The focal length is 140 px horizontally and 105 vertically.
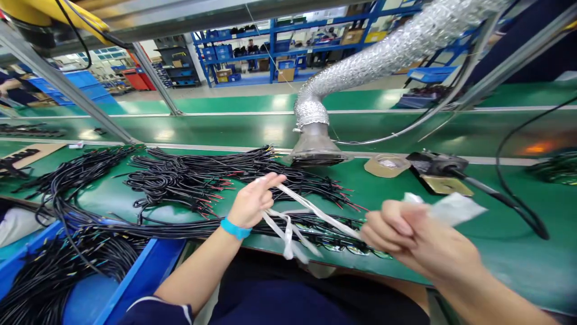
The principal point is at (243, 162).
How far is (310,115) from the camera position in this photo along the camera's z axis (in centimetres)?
40.2

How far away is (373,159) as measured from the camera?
42.6 centimetres

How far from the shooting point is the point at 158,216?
1.370 ft

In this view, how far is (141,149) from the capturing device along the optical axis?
68.2cm

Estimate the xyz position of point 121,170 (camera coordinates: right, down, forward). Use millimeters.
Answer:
(-498, 42, 581)

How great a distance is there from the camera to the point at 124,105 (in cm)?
581.8

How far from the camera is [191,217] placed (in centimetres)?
44.8

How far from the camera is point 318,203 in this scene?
0.379m

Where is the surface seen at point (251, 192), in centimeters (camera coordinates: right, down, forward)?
(1.4, 7.0, 25.7)

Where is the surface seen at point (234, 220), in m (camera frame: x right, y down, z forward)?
(-0.017, 0.129, 0.244)

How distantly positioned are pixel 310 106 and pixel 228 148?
1.415 feet

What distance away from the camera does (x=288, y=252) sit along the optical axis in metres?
0.219

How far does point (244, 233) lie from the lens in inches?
9.75
